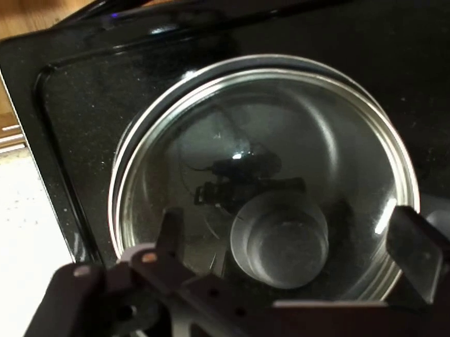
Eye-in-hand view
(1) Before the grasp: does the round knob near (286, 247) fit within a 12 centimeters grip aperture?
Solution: Yes
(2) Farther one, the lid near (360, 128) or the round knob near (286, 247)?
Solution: lid
